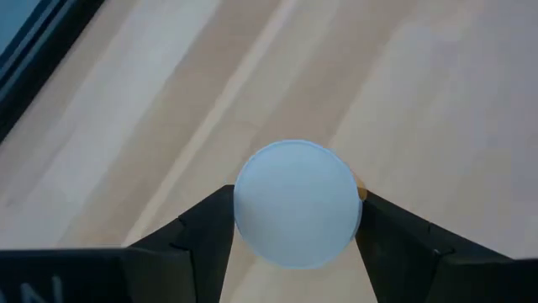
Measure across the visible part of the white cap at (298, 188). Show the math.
True span ≈ 4.4 cm
Endpoints: (298, 140), (298, 268)
Apparent span = 268 − 140 = 128 px
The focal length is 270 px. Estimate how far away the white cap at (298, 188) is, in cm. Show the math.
Depth = focal length × true span ÷ apparent span = 270 × 4.4 ÷ 128 = 9.3 cm
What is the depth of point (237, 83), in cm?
22.1
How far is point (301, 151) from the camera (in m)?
0.095
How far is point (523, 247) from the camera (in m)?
0.179
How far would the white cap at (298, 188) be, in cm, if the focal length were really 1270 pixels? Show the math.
Depth = focal length × true span ÷ apparent span = 1270 × 4.4 ÷ 128 = 43.7 cm
